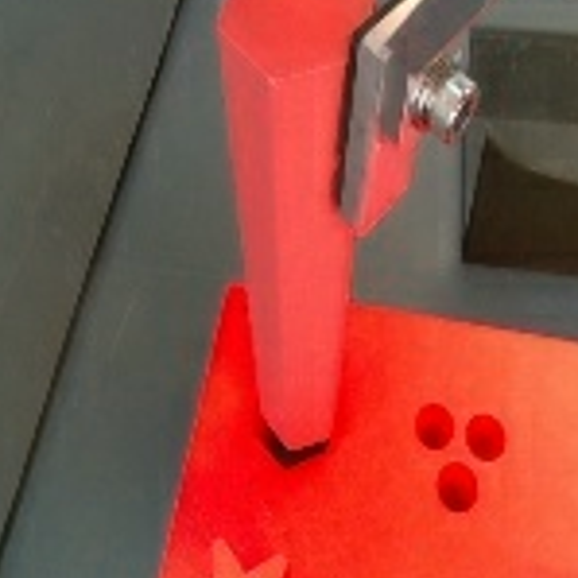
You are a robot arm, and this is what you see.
**Question:** Less than 20 cm between the lens and the spot at pixel x=13, y=219? (Y/N)
**Answer:** N

**Question:** For the log: distance between the spot at pixel x=13, y=289 and the spot at pixel x=122, y=354? (Unit: centimeters) Reply in plain English.
**Answer:** A straight line from the spot at pixel x=13, y=289 to the spot at pixel x=122, y=354 would be 6.2 cm long.

**Question:** The spot at pixel x=122, y=354 is how far from the camera? (Unit: centimeters) Reply in plain English.
**Answer:** Along the camera's viewing axis, the spot at pixel x=122, y=354 is 33.0 cm out.

**Question:** Compute the depth of the spot at pixel x=95, y=157 in camera coordinates. (Unit: centimeters) Reply in plain English.
**Answer:** The distance between the lens and the spot at pixel x=95, y=157 is 36.1 cm.

